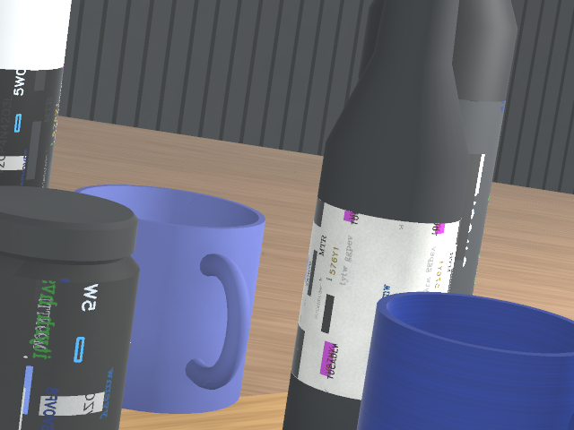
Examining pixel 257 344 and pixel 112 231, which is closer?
pixel 112 231

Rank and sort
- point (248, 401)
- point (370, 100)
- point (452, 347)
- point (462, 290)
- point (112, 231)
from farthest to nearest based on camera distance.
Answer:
1. point (462, 290)
2. point (248, 401)
3. point (370, 100)
4. point (112, 231)
5. point (452, 347)

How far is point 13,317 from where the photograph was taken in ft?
1.887

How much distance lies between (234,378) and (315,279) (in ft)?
0.362

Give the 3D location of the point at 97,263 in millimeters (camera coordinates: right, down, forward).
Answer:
(-66, 17, 584)

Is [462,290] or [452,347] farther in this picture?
[462,290]

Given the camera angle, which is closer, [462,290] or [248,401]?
[248,401]

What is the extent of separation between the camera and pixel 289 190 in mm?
1384

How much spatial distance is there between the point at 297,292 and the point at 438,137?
376mm

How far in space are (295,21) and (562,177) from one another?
89.8 cm

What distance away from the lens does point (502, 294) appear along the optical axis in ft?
3.627

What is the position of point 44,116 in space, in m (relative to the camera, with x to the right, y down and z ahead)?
(-0.095, -0.039, 0.650)

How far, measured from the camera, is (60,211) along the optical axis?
591 mm

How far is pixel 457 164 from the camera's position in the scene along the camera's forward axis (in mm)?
667

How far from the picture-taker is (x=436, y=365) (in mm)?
484

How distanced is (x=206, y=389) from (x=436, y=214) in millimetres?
154

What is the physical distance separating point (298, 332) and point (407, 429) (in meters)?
0.206

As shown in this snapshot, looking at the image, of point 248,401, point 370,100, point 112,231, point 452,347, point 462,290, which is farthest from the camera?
point 462,290

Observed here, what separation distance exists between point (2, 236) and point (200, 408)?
0.679 ft

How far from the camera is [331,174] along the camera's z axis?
2.205 ft

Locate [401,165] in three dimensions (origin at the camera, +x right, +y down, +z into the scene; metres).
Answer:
(0.045, -0.020, 0.656)

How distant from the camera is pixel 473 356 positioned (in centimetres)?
47.9

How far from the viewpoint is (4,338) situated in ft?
1.893
